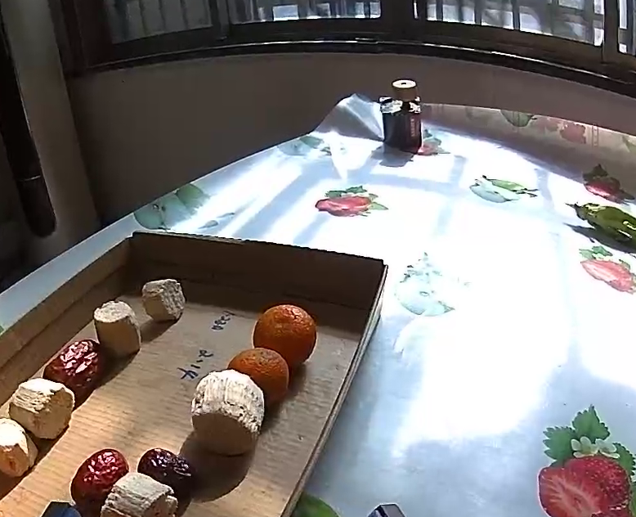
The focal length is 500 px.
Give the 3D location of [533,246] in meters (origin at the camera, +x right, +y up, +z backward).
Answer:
(0.198, 0.020, -0.433)

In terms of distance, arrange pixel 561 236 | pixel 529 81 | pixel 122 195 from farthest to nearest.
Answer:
pixel 122 195 > pixel 529 81 > pixel 561 236

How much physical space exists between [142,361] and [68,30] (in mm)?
2035

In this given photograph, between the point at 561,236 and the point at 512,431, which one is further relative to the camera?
the point at 561,236

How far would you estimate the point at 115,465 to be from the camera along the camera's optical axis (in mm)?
195

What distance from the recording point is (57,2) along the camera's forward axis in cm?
170.1

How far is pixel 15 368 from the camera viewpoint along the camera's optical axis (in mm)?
268

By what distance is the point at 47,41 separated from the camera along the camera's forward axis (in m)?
1.625

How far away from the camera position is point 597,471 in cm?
21.3

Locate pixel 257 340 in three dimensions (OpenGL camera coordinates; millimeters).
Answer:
(-33, -45, -270)

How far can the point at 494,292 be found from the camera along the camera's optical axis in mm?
360

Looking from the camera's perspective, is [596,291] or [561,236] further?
[561,236]

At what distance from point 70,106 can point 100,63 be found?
23.9 cm

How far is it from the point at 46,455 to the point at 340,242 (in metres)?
0.293

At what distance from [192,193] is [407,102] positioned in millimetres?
359

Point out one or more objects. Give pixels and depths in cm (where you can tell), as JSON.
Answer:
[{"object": "small dark bottle", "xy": [403, 122], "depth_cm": 69.3}, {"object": "shallow cardboard tray", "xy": [336, 386]}]

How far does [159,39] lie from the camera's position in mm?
1780

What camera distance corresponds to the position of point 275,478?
0.212 meters
